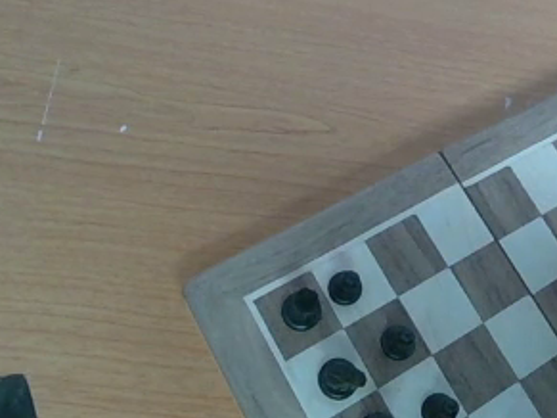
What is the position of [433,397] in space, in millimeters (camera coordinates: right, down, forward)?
(69, 83, 330)

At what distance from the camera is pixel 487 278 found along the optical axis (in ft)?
1.164

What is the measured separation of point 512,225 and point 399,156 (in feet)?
0.236

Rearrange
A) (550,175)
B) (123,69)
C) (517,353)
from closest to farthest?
(517,353), (550,175), (123,69)

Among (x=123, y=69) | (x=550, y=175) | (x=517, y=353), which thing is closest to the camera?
(x=517, y=353)

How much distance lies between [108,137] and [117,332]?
0.322ft

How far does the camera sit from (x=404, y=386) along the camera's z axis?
1.103 ft

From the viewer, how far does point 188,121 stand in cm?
39.6

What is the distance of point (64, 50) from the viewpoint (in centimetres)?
40.3

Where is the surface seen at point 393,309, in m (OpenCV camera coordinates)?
(0.054, 0.046, 0.347)

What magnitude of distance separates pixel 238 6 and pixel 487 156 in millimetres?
162

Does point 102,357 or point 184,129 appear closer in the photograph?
point 102,357

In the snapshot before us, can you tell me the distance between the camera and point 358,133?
40.2cm

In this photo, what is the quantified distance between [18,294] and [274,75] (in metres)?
0.167

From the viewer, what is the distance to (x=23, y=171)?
1.247ft

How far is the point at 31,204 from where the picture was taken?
37.5 cm

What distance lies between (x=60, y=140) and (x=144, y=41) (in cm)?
7.0

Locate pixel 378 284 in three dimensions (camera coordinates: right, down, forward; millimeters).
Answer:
(47, 35, 350)

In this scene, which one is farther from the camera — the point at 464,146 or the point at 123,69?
the point at 123,69

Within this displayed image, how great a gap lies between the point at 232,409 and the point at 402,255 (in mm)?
104

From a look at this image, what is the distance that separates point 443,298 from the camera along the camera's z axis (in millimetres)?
350

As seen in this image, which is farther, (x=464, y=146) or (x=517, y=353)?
(x=464, y=146)

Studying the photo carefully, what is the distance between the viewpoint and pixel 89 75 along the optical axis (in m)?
0.399
